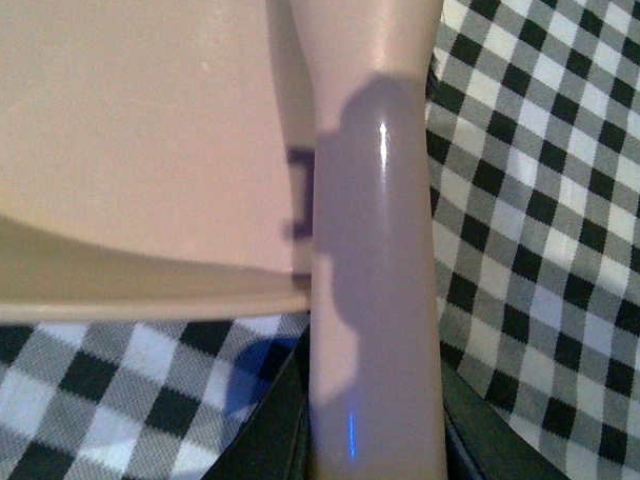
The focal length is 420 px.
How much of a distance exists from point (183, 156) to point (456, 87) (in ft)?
0.29

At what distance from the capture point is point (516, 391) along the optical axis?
12.4cm

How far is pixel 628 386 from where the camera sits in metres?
0.13

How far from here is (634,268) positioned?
0.14 metres

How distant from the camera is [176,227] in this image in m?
0.12

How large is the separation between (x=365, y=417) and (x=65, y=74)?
0.406 ft

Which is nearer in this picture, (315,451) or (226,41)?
(315,451)

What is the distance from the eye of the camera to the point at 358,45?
0.09 meters

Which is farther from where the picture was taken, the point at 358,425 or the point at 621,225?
the point at 621,225

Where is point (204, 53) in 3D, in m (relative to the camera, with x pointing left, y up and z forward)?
(0.036, 0.059, 0.132)

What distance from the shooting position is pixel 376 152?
83 millimetres

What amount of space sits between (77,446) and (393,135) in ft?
0.34

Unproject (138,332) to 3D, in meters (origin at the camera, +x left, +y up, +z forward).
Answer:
(0.046, -0.023, 0.106)

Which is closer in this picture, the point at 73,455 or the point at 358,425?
the point at 358,425

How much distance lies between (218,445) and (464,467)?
6.6 cm

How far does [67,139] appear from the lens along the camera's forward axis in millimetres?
118

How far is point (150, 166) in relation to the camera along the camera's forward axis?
0.12 metres

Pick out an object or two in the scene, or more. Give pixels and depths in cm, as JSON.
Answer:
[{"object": "dustpan", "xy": [124, 147], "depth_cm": 12.1}, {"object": "brush handle", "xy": [371, 254], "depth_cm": 7.7}]
